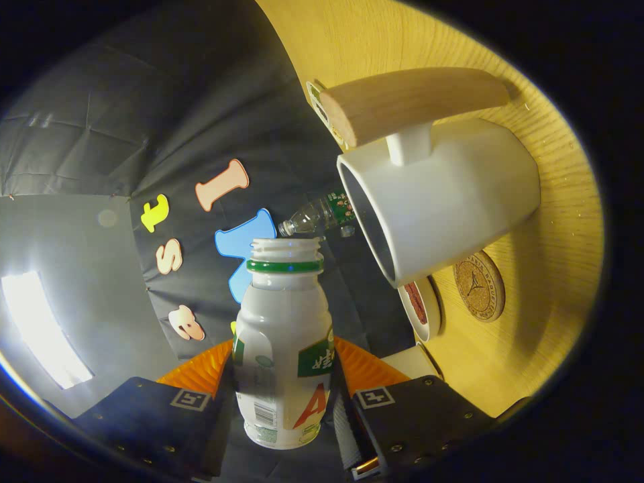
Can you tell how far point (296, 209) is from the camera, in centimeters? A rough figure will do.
82 cm
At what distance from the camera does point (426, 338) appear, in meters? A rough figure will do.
0.30 m
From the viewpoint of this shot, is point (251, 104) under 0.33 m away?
No
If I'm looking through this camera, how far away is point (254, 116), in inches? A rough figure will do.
30 in
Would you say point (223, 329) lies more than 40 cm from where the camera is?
Yes
